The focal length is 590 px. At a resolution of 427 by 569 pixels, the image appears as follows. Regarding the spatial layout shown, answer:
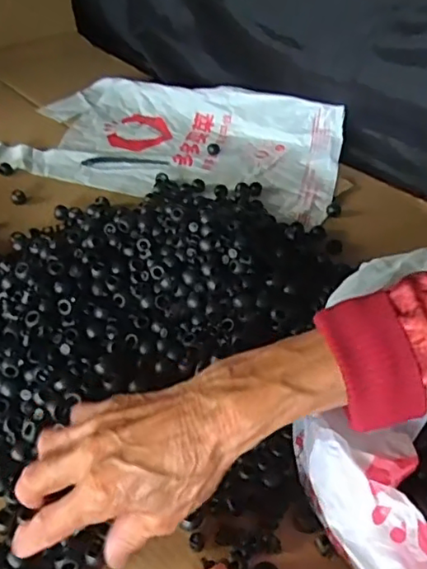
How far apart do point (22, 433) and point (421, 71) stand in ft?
1.74

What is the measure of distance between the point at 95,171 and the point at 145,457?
43.7cm

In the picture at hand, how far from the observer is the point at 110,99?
0.80m

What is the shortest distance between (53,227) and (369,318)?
1.217 feet

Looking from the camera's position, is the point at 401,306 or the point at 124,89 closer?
the point at 401,306

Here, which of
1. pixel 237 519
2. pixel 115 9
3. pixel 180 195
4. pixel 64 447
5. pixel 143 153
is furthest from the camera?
pixel 115 9

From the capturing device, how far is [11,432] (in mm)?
407

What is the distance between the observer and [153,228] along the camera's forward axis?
20.71 inches

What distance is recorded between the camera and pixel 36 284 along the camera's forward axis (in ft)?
1.51

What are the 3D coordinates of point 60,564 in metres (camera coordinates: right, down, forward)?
(-0.089, 0.162, 0.347)

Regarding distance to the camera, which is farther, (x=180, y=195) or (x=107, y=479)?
(x=180, y=195)

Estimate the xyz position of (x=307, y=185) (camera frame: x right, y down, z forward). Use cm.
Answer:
(11.1, -11.7, 68.7)

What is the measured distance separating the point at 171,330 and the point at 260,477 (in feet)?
0.43

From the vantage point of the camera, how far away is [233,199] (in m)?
0.64

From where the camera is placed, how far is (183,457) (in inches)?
12.09

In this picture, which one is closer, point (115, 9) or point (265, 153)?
point (265, 153)

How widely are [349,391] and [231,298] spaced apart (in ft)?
0.60

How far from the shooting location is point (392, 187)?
0.70 metres

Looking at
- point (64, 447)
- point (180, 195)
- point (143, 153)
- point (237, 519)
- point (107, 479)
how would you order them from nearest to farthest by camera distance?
1. point (107, 479)
2. point (64, 447)
3. point (237, 519)
4. point (180, 195)
5. point (143, 153)

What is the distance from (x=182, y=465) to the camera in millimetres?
307

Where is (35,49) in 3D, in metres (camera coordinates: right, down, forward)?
(-0.288, -0.379, 0.917)

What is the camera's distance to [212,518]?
38.1cm

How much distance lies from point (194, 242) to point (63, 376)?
0.530ft
